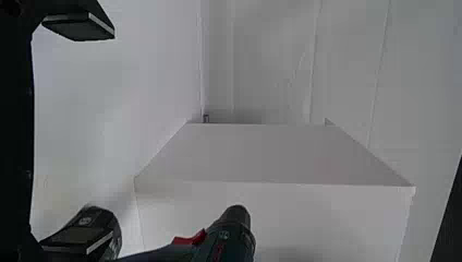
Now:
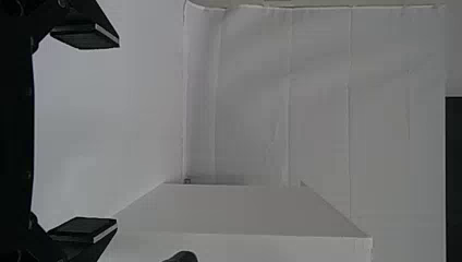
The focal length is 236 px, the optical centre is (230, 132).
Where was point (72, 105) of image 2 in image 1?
[90, 53]
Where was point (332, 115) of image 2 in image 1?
[365, 41]
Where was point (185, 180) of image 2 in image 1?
[204, 116]
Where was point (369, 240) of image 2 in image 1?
[413, 188]
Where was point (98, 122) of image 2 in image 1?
[120, 69]
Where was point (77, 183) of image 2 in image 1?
[112, 139]
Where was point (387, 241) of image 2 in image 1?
[400, 170]
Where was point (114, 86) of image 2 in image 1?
[129, 22]
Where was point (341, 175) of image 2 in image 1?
[365, 108]
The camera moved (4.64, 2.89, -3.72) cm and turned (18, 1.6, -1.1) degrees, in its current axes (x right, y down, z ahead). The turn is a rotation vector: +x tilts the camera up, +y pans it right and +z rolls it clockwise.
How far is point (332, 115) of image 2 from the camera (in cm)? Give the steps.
In image 1: (365, 41)
Lens distortion: small
Without the rotation = (365, 41) rotated by (-18, -1.6, 1.1) degrees = (349, 122)
Shift in x = 349 − 332 = 17 px
Pixels from centre = 349 − 230 = 119 px
Depth = (focal length × move right − pixels from centre × move ahead) / shift = (236 × 4.64 − 119 × (-3.72)) / 17 = (1095.04 − (-442.68)) / 17 = 1537.72 / 17 = 90.5 cm
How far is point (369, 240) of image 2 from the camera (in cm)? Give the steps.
In image 1: (413, 188)
Lens distortion: small
Without the rotation = (413, 188) rotated by (-18, -1.6, 1.1) degrees = (425, 277)
Shift in x = 425 − 369 = 56 px
Pixels from centre = 425 − 230 = 195 px
Depth = (focal length × move right − pixels from centre × move ahead) / shift = (236 × 4.64 − 195 × (-3.72)) / 56 = (1095.04 − (-725.4)) / 56 = 1820.44 / 56 = 32.5 cm
